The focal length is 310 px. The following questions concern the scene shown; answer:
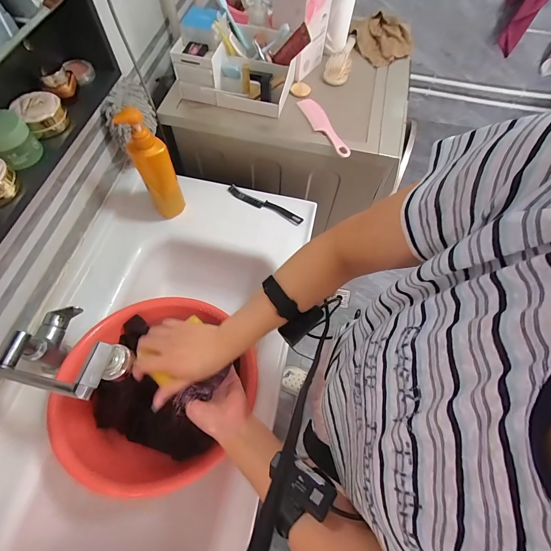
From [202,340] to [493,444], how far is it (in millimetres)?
354

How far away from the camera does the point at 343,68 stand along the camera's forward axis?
803 mm

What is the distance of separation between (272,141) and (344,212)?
0.29 m

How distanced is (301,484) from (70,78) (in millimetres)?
675

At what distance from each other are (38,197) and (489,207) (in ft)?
2.29

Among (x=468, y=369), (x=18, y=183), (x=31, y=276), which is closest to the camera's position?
(x=468, y=369)

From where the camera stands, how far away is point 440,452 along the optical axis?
22.2 cm

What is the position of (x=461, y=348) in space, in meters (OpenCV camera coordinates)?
(0.129, 0.051, 0.220)

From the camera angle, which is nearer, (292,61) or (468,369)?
(468,369)

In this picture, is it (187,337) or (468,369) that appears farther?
(187,337)

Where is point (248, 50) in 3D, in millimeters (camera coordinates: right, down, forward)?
(-67, -557, 766)

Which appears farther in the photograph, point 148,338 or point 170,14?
point 170,14

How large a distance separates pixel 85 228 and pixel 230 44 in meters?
0.55

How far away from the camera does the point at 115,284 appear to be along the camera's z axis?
76.3 cm

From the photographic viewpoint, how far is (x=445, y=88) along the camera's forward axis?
1890 millimetres

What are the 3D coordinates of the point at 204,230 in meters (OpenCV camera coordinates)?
(-0.182, -0.115, 0.785)

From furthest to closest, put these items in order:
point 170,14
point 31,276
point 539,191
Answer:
point 170,14
point 31,276
point 539,191

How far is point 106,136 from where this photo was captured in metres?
0.70

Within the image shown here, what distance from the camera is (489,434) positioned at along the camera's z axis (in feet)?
0.65

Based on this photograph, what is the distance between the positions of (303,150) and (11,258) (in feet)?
2.13

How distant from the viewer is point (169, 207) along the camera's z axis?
0.71 metres

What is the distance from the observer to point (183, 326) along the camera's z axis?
1.533 ft

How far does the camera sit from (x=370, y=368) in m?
0.30
